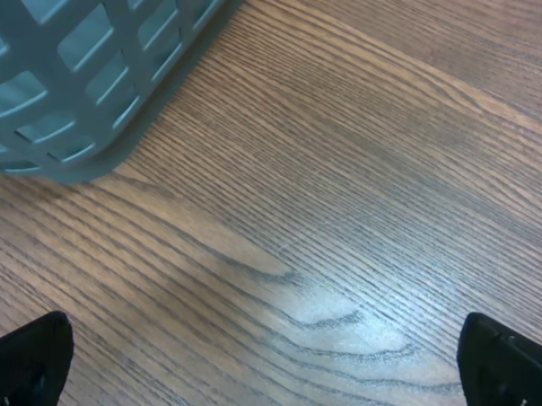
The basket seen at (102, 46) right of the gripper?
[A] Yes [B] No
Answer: [B]
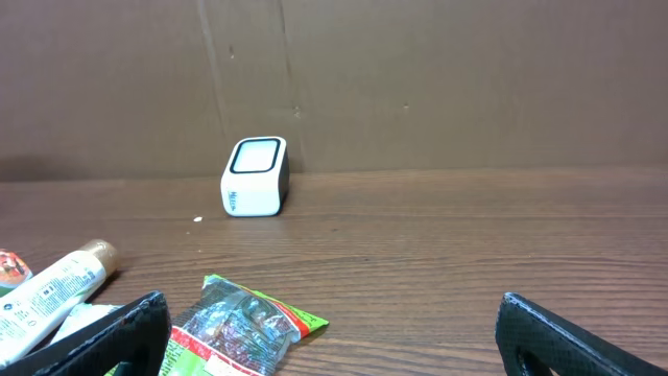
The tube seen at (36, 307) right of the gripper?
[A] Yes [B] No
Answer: [B]
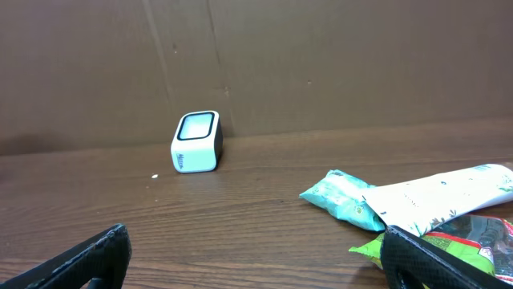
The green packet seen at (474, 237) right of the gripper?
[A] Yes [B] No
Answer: [A]
